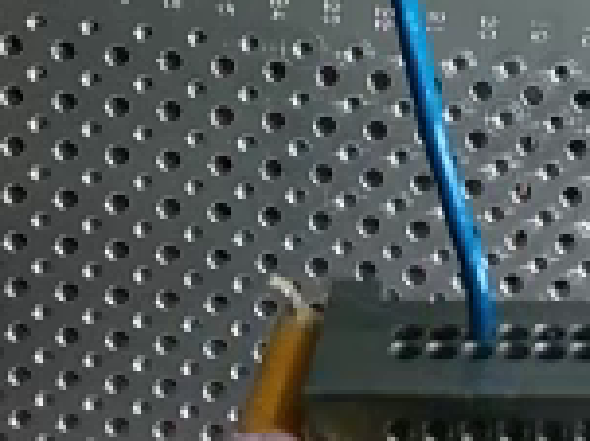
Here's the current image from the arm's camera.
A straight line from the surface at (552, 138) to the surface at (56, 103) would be 19.3 cm long.
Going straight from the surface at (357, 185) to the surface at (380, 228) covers 2.0 cm.
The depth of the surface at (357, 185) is 47.0 cm.
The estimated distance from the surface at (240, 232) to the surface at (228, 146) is 3.6 cm.
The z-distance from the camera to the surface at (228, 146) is 47.3 cm.
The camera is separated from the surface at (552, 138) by 45.1 cm.
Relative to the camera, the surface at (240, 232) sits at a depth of 48.4 cm.
